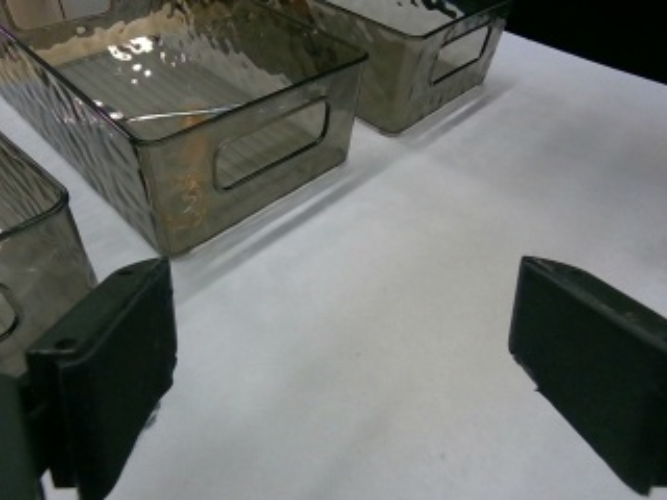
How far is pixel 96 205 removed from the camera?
0.265 m

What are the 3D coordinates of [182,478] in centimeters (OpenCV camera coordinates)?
(-5.9, 8.8, 17.1)

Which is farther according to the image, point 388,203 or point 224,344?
point 388,203

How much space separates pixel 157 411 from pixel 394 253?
0.151 meters

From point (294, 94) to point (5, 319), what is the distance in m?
0.179

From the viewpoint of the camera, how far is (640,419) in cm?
6.9

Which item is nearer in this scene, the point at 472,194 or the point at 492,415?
the point at 492,415

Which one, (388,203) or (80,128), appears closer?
(80,128)

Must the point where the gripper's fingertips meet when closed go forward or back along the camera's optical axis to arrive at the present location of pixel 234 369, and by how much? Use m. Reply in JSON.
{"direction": "forward", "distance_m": 0.091}

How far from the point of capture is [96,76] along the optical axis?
365 millimetres

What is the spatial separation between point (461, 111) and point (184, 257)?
0.267 m

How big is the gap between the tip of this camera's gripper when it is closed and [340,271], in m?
0.138

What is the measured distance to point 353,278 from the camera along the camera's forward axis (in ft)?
0.820

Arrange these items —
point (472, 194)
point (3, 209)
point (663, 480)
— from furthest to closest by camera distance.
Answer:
point (472, 194) > point (3, 209) > point (663, 480)

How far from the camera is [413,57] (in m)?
0.305

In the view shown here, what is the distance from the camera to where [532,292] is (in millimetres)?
90

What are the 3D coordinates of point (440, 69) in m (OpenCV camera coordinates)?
(0.081, -0.137, 0.347)

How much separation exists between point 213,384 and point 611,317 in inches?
6.54

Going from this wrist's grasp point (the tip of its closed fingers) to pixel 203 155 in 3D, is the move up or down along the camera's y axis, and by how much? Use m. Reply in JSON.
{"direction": "up", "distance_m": 0.053}

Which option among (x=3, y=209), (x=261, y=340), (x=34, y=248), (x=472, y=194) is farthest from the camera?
(x=472, y=194)

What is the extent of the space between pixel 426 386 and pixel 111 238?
0.610 ft

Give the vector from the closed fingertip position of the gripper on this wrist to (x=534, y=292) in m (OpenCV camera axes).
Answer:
(0.036, 0.001, -0.024)

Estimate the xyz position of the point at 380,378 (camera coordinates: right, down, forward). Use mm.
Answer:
(21, 59, 210)

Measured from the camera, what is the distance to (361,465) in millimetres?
183

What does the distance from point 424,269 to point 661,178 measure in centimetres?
22.6

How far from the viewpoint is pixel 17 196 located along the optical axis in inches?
8.56

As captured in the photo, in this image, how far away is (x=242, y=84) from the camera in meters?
0.367
